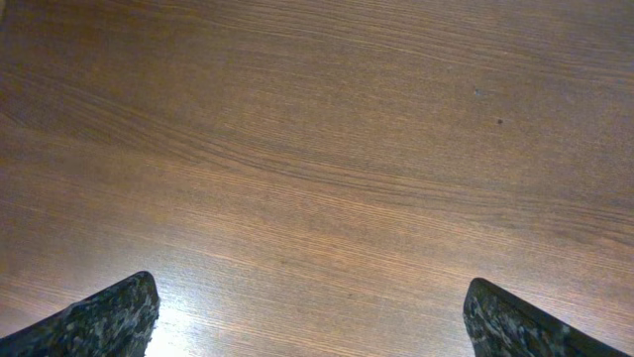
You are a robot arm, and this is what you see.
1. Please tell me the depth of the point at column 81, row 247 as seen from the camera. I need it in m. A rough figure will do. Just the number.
0.39
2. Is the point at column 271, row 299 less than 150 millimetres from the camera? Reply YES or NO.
NO
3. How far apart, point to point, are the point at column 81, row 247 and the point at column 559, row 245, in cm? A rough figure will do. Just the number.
55
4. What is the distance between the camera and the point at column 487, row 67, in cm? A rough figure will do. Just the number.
36
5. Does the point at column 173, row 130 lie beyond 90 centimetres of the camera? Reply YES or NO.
NO
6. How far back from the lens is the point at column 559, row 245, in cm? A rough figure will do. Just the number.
34
